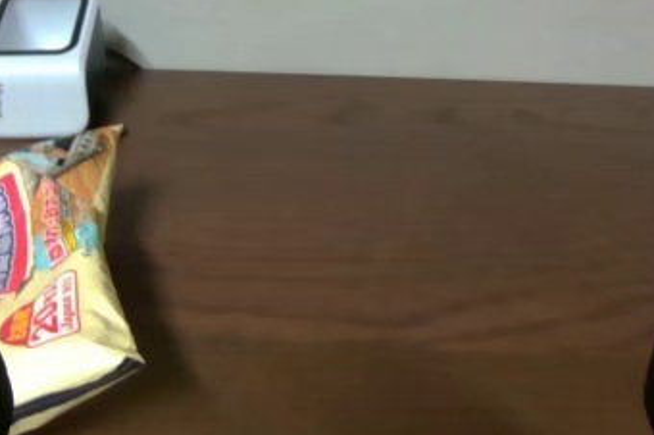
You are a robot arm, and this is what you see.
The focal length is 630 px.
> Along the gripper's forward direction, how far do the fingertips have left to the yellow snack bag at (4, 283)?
For the fingertips to be even with the yellow snack bag at (4, 283), the arm must advance 15.7 cm.
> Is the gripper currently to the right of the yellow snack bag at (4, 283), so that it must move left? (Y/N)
Y
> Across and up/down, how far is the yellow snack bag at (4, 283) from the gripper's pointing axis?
To line the gripper up with the yellow snack bag at (4, 283) in its own frame, it should move 14.0 cm left and 9.0 cm down.
